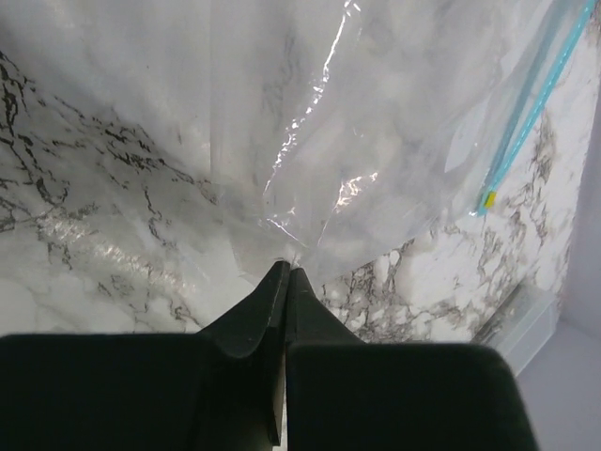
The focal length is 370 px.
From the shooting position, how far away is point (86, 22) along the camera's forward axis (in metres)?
0.11

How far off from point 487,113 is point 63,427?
0.30 m

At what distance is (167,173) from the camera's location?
0.491 ft

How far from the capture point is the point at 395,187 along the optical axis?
24.3cm

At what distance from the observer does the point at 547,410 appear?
83.6 cm

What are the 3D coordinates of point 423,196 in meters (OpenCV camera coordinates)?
(0.087, -0.024, 0.267)

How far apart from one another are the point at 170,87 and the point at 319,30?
0.07 m

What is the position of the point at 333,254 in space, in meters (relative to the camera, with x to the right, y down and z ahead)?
(0.020, 0.016, 0.240)

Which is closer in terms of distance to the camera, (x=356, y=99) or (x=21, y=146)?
(x=21, y=146)

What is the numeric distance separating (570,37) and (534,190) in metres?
0.16

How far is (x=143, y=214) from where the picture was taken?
15.2cm

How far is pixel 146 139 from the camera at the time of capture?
0.14 meters

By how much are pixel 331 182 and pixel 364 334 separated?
0.17 meters

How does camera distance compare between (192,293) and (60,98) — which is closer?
(60,98)

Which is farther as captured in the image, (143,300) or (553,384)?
(553,384)

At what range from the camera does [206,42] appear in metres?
0.13

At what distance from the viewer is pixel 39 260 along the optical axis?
0.452 feet

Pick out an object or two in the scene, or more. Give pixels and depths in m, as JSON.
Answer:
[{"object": "zipper", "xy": [533, 111], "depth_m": 0.302}]
